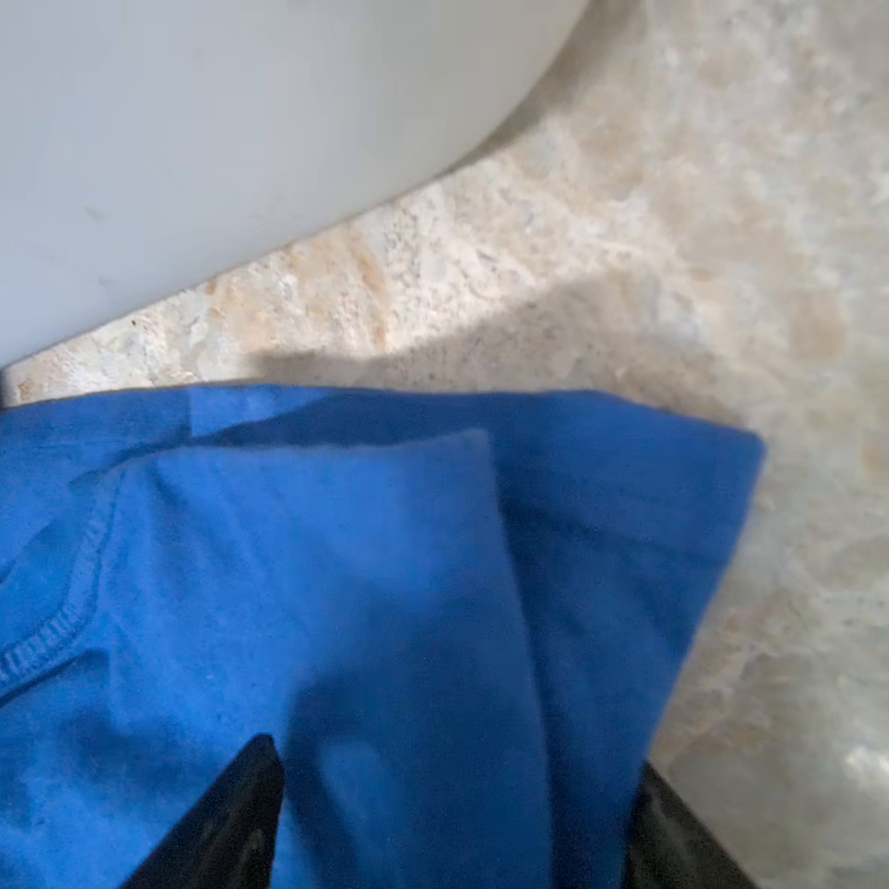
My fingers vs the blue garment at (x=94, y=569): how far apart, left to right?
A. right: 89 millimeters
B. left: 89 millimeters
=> B. left: 89 millimeters
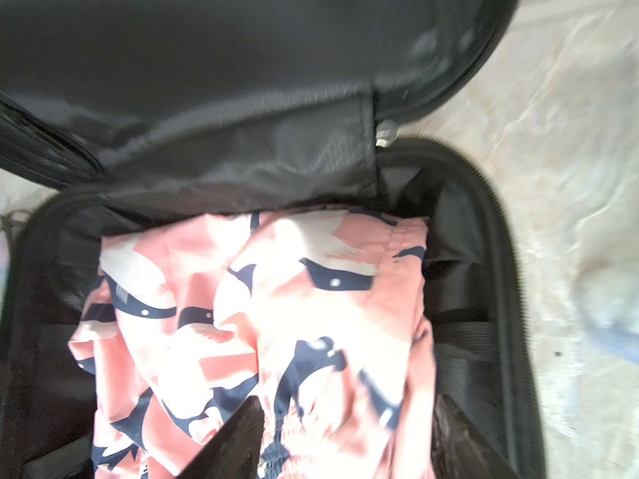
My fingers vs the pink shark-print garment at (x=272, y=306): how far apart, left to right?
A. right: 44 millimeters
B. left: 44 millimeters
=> B. left: 44 millimeters
